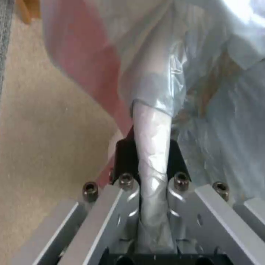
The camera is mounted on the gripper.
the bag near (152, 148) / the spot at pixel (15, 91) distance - 397 millimeters
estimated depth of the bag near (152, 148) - 102 millimeters
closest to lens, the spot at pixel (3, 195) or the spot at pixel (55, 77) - The spot at pixel (3, 195)
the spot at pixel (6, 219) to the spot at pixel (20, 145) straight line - 110 millimeters
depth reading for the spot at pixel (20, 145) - 365 millimeters
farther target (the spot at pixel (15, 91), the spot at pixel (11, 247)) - The spot at pixel (15, 91)
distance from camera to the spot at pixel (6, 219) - 332 millimeters
